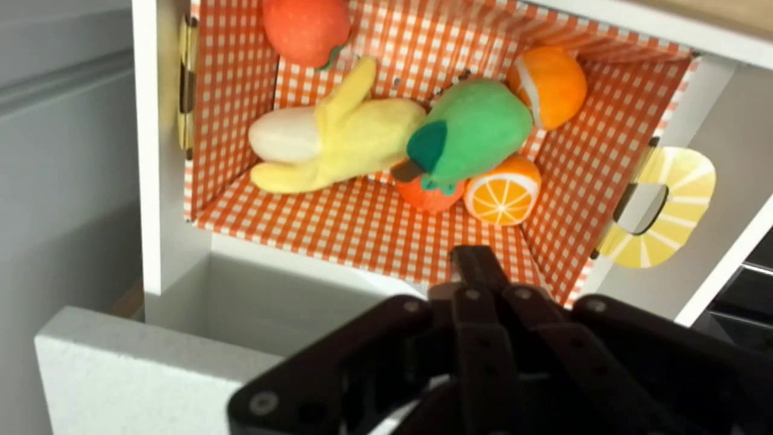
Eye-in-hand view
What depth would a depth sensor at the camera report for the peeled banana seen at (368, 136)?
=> Around 305 mm
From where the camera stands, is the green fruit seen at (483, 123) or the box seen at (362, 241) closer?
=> The green fruit
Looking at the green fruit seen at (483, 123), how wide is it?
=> Around 76 mm
